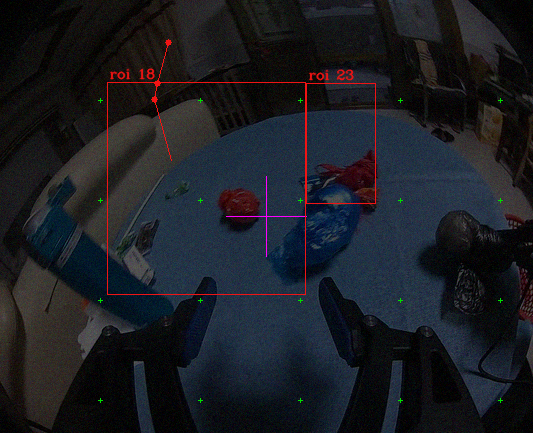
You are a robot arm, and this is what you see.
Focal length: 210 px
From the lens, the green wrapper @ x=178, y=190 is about 46.1 centimetres away.
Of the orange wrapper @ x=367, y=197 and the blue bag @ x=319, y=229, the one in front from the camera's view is the blue bag.
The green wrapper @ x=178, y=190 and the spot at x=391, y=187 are 45.4 centimetres apart.
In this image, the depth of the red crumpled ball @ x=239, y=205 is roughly 28.4 centimetres.
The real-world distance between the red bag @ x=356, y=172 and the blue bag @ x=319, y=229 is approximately 11.4 centimetres.
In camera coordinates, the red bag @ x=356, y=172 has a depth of 24.7 centimetres.
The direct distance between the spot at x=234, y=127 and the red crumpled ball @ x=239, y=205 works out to 198.9 centimetres.
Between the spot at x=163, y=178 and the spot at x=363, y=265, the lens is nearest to the spot at x=363, y=265.
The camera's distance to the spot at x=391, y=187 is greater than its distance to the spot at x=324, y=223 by 7.5 centimetres.
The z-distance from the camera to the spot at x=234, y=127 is 195.7 centimetres.
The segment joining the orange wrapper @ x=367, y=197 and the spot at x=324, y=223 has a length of 9.6 centimetres.
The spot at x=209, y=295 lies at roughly 10.2 centimetres from the camera.
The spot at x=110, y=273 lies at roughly 17.1 centimetres from the camera.
